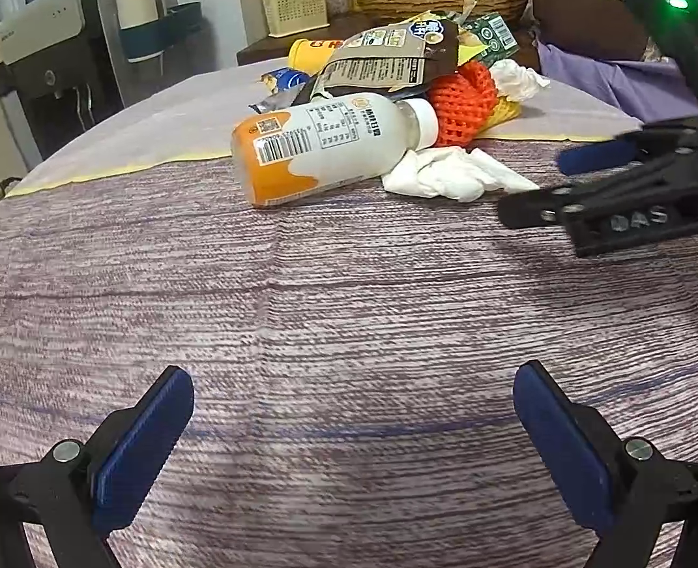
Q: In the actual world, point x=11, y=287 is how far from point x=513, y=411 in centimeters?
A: around 33.9 cm
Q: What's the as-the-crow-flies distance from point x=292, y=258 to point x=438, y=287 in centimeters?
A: around 8.4 cm
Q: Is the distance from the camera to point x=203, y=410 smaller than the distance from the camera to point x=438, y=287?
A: yep
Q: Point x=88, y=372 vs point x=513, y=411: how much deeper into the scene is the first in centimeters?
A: around 2.5 cm
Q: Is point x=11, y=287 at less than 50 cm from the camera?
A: yep
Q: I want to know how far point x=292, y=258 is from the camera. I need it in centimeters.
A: around 22.8 cm
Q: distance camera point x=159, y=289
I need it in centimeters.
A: around 21.7 cm
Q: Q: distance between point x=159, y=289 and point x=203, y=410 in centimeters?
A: around 8.8 cm
